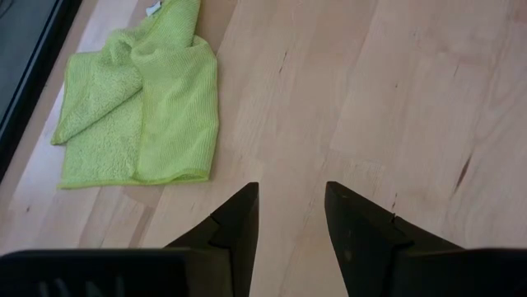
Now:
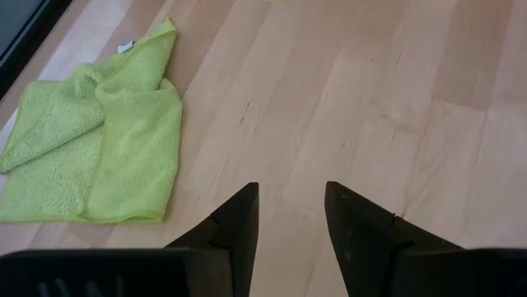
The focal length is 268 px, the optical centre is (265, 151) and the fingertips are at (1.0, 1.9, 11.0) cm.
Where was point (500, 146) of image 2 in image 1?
out of view
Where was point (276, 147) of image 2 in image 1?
[319, 95]
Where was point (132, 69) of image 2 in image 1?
[163, 29]
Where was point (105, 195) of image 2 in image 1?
[152, 158]
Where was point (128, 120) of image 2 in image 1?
[165, 81]
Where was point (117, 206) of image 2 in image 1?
[164, 167]
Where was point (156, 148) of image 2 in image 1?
[195, 108]
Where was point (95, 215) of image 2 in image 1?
[146, 177]
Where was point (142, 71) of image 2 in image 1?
[173, 29]
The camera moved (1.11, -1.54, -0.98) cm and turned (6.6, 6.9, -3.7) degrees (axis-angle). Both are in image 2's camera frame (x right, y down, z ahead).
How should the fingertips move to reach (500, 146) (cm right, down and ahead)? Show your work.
Same point in image 1: out of view, so can't triangulate
Depth ≈ 21.9 cm
Right of the camera ≈ 19.5 cm
Down from the camera ≈ -0.4 cm
Offset = (right, down, depth) − fingertips = (19.5, -0.4, 21.9) − (1.0, 1.9, 11.0) = (18.5, -2.3, 10.9) cm
Would the fingertips close on that exact spot? no
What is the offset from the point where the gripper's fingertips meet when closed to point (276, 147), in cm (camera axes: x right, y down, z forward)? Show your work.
Same point in image 1: (319, 95)
Lens distortion: small
Corrected for the turn = (319, 95) rotated by (-6.6, -6.9, 3.7) degrees = (288, 130)
Disparity in y = 130 − 147 = -17 px
Pixels from centre = 130 − 151 = -21 px
Depth = (focal length × move down − pixels from centre × move ahead) / disparity = (268 × (-1.54) − (-21) × (-0.98)) / (-17) = (-412.72 − 20.58) / (-17) = -433.3 / (-17) = 25.5 cm
Right of the camera = (x − centre x) × depth / focal length = (276 − 265) × 25.5 / 268 = 1.0 cm
Down from the camera = (y − centre y) × depth / focal length = (147 − 151) × 25.5 / 268 = -0.4 cm
Offset = (right, down, depth) − fingertips = (1.0, -0.4, 25.5) − (1.0, 1.9, 11.0) = (0.0, -2.3, 14.5) cm
Would the fingertips close on that exact spot? no
